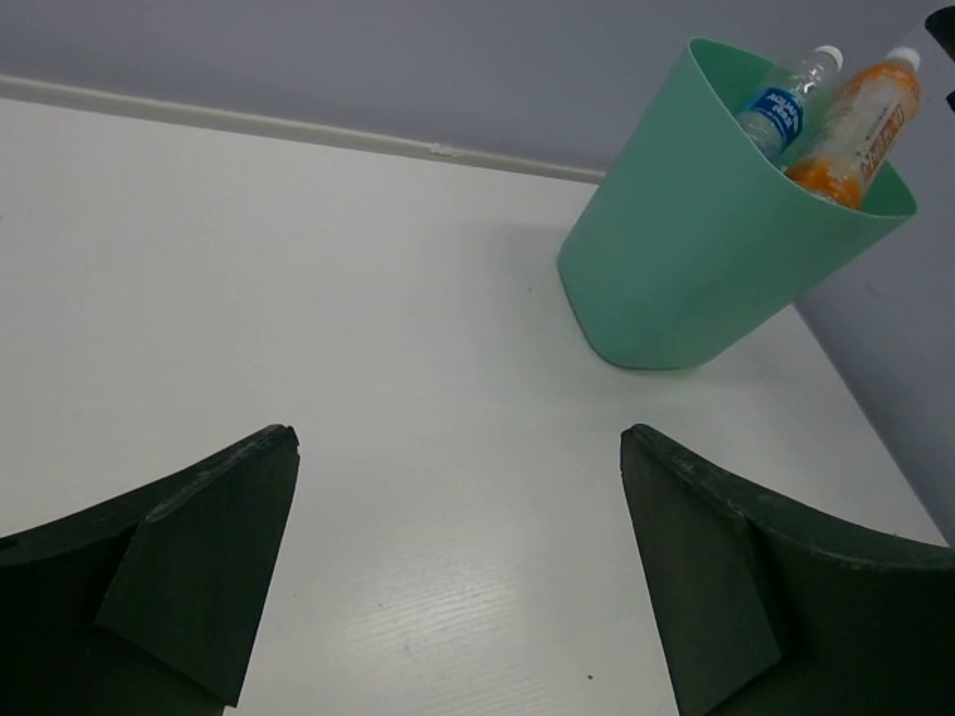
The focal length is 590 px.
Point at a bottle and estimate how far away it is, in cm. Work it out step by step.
Pixel: (876, 103)
Edge pixels: (835, 103), (894, 140)
Size in pixels = √((894 − 835)² + (140 − 103)²) = 70 px
Actual size ≈ 5.7 cm
Distance = focal length × actual size / size in pixels = 590 × 5.7 / 70 = 48.0 cm
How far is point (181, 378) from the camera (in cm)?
42.8
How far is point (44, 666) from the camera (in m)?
0.066
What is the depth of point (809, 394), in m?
0.741
